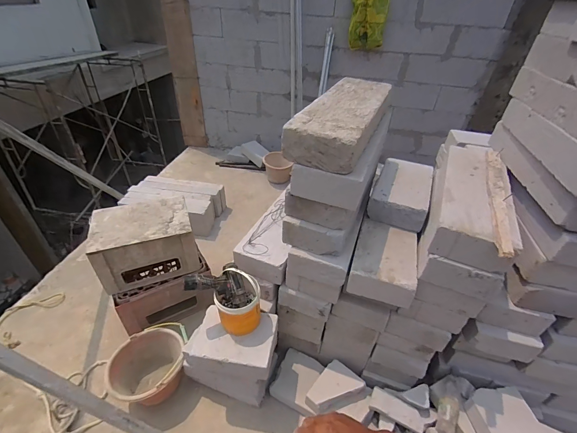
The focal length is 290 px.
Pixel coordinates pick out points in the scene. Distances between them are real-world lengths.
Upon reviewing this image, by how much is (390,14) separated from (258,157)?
5.134 feet

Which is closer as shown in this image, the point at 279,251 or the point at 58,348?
the point at 279,251

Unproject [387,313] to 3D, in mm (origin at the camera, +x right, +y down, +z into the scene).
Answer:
(353, 343, 1048)

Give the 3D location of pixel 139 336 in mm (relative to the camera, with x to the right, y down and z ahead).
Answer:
(-644, 520, 1274)

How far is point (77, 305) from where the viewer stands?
1579 mm

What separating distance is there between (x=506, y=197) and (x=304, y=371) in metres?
1.022

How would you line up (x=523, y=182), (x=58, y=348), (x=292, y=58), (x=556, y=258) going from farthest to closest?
(x=292, y=58) > (x=58, y=348) > (x=523, y=182) > (x=556, y=258)

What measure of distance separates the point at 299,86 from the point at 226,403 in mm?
2383

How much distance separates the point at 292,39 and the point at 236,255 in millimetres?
2100

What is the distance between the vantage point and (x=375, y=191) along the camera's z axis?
112.2 cm

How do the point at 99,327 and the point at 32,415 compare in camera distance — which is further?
the point at 99,327

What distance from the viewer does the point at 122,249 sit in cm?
122.8

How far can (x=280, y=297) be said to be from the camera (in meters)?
1.150

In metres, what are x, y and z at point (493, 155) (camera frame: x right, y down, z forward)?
(0.806, -0.239, 1.159)

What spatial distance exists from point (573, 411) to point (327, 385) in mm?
953

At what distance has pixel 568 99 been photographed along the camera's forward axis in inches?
33.20

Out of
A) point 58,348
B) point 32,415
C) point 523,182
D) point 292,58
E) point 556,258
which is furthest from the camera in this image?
point 292,58

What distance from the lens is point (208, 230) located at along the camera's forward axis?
2000 millimetres

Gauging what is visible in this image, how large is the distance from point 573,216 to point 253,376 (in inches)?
42.44

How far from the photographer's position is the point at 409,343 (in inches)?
42.94

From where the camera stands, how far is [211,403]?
1241 millimetres

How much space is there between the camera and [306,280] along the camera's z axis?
103.4 cm

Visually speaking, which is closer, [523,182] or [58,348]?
[523,182]
